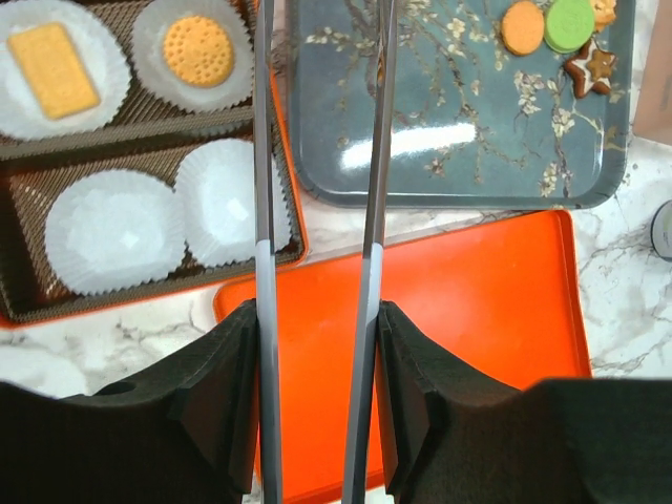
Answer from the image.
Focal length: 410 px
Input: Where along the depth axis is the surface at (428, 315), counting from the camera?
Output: I'd say 36.3 centimeters.
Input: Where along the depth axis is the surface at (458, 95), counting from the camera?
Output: I'd say 34.5 centimeters.
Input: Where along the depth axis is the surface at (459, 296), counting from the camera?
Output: I'd say 36.7 centimeters.
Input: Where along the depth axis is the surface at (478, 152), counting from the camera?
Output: I'd say 35.5 centimeters.
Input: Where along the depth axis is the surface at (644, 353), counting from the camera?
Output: I'd say 41.8 centimeters.
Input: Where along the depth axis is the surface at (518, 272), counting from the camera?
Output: I'd say 37.7 centimeters.
